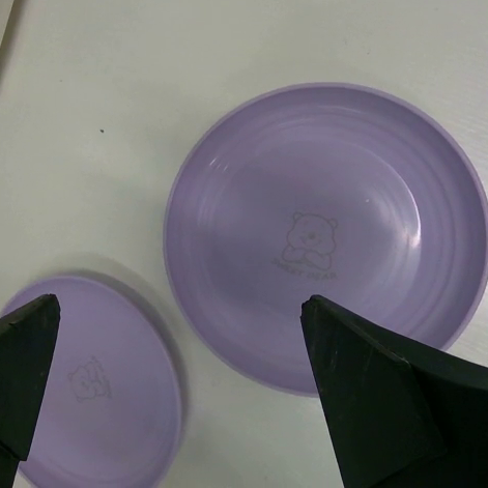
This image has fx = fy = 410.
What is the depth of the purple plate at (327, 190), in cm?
25.7
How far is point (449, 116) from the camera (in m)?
0.244
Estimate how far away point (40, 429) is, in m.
0.384
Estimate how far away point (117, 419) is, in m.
0.355
